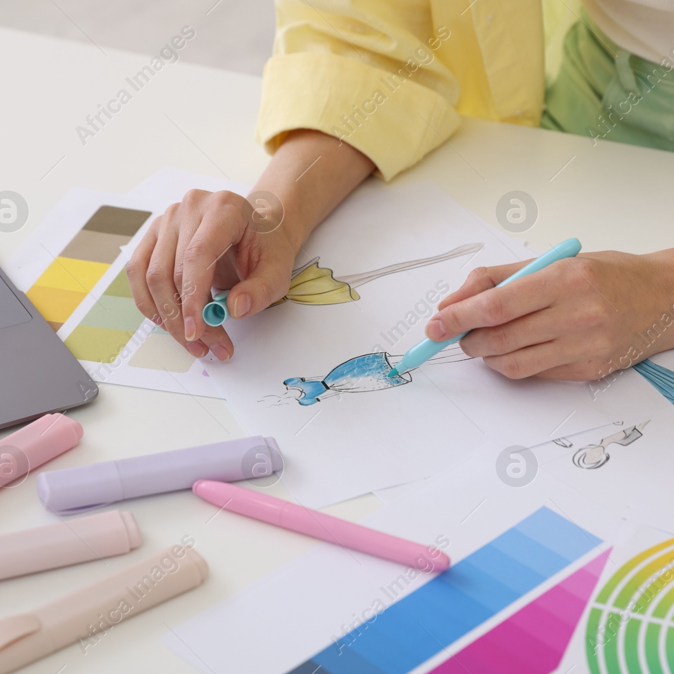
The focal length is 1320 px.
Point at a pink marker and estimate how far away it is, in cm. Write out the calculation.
Location: (321, 526)
Edges: (193, 485), (449, 565)
Span in pixels = √((449 − 193)² + (565 − 485)²) = 268 px
Actual span ≈ 13.4 cm
Depth = focal length × actual span ÷ span in pixels = 1320 × 13.4 ÷ 268 = 66.0 cm
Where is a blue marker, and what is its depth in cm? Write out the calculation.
Location: (527, 269)
Edges: (388, 375), (576, 238)
Span in pixels = √((576 − 388)² + (375 − 238)²) = 233 px
Actual span ≈ 13.0 cm
Depth = focal length × actual span ÷ span in pixels = 1320 × 13.0 ÷ 233 = 73.6 cm
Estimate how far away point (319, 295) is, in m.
0.810
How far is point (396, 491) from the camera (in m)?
0.683
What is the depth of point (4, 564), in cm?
63.4
